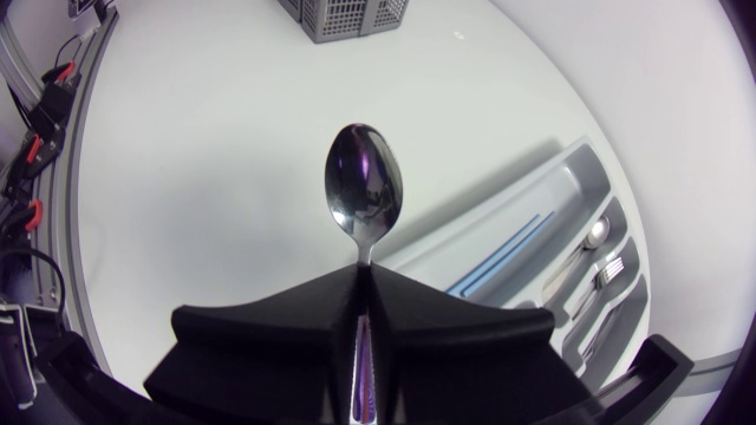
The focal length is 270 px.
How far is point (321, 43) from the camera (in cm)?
31.1
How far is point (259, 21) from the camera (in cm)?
31.3
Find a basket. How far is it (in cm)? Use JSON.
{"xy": [337, 19], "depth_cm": 28.6}
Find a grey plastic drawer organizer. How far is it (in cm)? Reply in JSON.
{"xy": [504, 252], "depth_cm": 24.7}
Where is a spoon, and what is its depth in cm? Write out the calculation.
Location: (366, 164)
Opposite edges: (338, 136), (386, 233)
Size in the image = √((386 - 338)² + (233 - 136)²) = 108 px
Actual size ≈ 4.1 cm
Depth = focal length · actual size / size in the image = 270 · 4.1 / 108 = 10.2 cm
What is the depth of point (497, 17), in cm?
47.2
